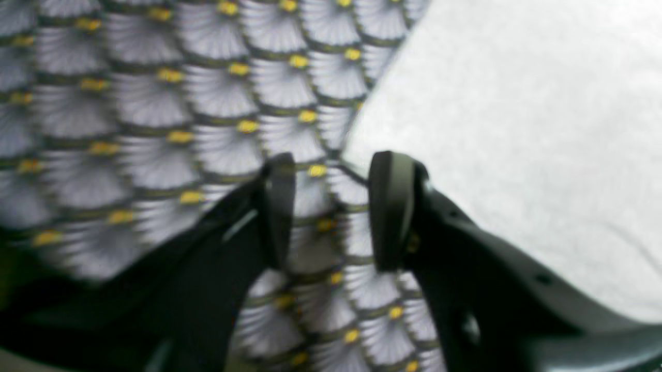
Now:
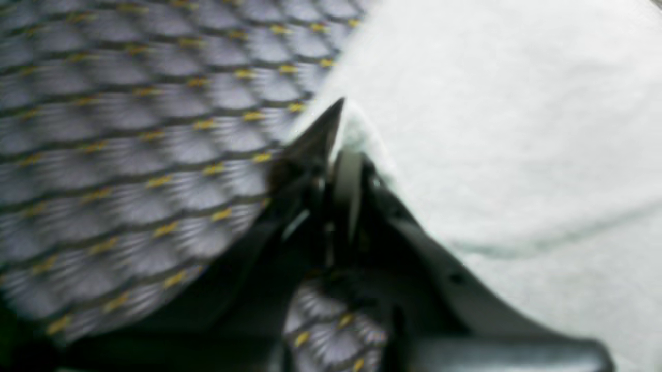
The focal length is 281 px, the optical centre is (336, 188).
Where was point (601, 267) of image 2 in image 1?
[657, 228]
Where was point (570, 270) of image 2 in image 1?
[625, 228]
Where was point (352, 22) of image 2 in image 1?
out of view
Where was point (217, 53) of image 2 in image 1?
out of view
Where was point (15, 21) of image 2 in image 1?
out of view
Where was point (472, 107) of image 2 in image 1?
[543, 24]
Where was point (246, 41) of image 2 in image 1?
out of view
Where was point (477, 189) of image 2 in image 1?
[538, 125]
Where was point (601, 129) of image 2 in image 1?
out of view
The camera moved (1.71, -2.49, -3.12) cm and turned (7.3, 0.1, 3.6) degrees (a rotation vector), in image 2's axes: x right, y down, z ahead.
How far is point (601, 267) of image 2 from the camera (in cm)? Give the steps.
In image 1: (657, 228)
Lens distortion: too large to triangulate
Estimated depth ≈ 22.1 cm
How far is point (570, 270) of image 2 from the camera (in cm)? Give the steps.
In image 1: (625, 228)
Lens distortion: small
Without the rotation = (625, 228) rotated by (-7.3, -0.1, -3.6) degrees = (634, 246)
Disparity in x = 634 - 570 = 64 px
Pixels from centre = 634 - 336 = 298 px
Depth = (focal length × move right - pixels from centre × move ahead) / disparity = (281 × 1.71 - 298 × (-3.12)) / 64 = (480.51 - (-929.76)) / 64 = 1410.27 / 64 = 22.0 cm
